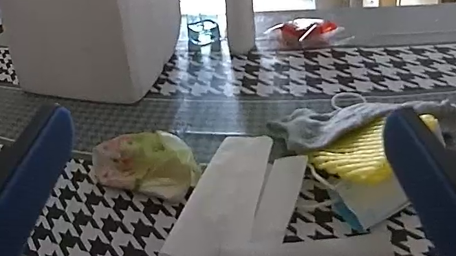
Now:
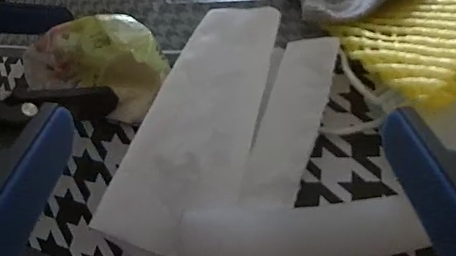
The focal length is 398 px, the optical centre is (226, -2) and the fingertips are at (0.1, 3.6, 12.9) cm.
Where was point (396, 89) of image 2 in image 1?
[347, 178]
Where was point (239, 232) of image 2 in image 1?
[254, 254]
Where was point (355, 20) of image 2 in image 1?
[321, 147]
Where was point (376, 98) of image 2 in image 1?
[333, 186]
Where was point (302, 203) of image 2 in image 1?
[286, 245]
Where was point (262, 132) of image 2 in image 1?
[261, 207]
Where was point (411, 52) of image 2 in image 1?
[357, 158]
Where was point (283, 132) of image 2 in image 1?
[274, 207]
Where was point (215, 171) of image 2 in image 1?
[236, 226]
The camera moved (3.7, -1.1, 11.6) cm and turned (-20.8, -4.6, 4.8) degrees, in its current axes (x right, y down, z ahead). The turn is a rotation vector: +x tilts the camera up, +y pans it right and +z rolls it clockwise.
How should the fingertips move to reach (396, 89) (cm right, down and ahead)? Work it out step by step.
In image 1: (347, 178)
Lens distortion: too large to triangulate
Estimated depth: about 13.8 cm
Right of the camera: about 6.4 cm
Down from the camera: about 3.5 cm
Offset = (right, down, depth) - fingertips = (6.4, 3.5, 13.8) - (0.1, 3.6, 12.9) = (6.3, -0.1, 0.9) cm
If I closed now, would that point be between the fingertips? no
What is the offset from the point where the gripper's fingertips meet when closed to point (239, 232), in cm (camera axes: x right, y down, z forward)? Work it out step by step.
In image 1: (254, 254)
Lens distortion: too large to triangulate
Estimated depth: about 11.5 cm
Right of the camera: about 0.4 cm
Down from the camera: about 7.7 cm
Offset = (right, down, depth) - fingertips = (0.4, 7.7, 11.5) - (0.1, 3.6, 12.9) = (0.3, 4.1, -1.4) cm
If I closed now, would that point be between the fingertips? no
